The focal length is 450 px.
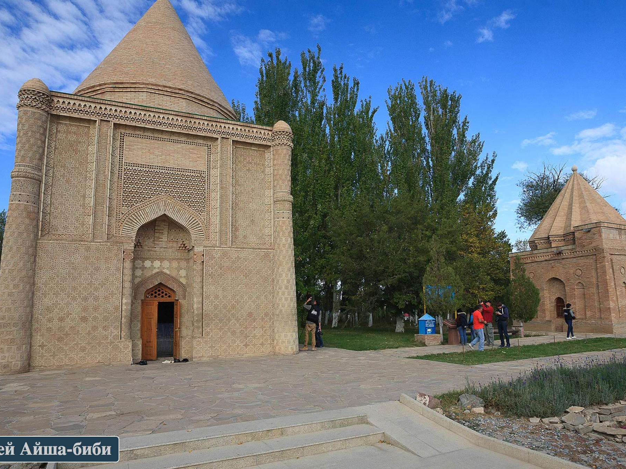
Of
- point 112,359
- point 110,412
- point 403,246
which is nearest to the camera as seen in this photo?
point 110,412

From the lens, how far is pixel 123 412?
6.21 m

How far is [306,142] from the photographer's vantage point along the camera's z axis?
24230mm

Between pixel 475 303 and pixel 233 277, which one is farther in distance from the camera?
pixel 475 303

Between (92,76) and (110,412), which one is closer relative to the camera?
(110,412)

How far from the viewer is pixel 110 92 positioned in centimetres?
1418

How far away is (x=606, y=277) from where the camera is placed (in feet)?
67.3

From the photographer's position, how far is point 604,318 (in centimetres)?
2042

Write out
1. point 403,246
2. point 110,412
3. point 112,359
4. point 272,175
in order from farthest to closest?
1. point 403,246
2. point 272,175
3. point 112,359
4. point 110,412

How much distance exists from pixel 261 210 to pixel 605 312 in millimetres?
17290

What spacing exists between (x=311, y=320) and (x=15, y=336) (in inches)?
300

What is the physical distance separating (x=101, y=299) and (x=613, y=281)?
71.0 ft

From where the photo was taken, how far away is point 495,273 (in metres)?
25.6

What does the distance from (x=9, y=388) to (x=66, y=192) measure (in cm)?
530

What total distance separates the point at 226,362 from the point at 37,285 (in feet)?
16.2

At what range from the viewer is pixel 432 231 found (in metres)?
22.9

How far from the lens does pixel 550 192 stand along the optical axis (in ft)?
119

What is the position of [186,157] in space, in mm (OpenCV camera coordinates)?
(-3664, -2239, 13301)

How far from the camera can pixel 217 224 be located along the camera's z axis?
13.1 metres

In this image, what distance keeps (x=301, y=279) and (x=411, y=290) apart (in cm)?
555

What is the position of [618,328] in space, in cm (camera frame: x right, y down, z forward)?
(1422, 438, 2003)

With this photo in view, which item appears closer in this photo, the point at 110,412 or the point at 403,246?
the point at 110,412

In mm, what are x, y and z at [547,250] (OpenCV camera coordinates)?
(12812, 859, 23712)
